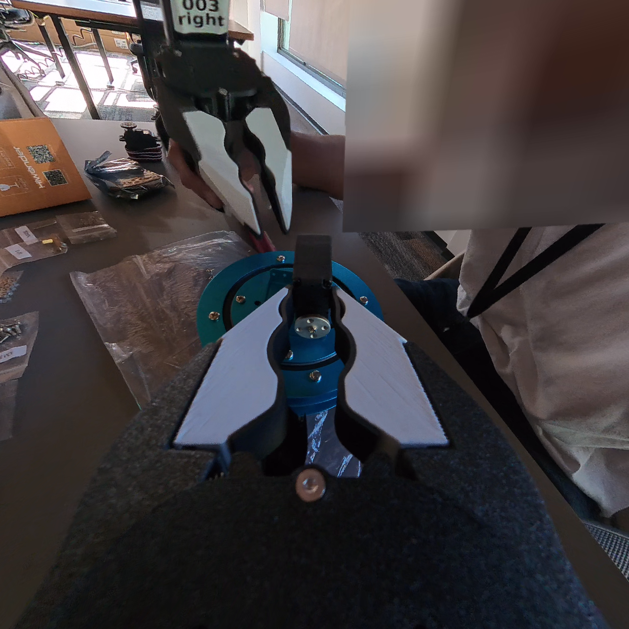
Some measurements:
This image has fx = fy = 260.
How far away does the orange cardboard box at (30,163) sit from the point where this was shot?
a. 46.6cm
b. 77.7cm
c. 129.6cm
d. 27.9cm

d

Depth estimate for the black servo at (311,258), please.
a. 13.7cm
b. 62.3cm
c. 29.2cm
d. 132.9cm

a

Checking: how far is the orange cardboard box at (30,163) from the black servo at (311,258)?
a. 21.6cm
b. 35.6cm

b

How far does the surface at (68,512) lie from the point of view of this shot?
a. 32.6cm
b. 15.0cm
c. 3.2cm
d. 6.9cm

b

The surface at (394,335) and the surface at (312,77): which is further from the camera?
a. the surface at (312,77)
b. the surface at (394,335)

a

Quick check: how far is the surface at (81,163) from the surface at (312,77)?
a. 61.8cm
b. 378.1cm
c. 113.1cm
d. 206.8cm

b

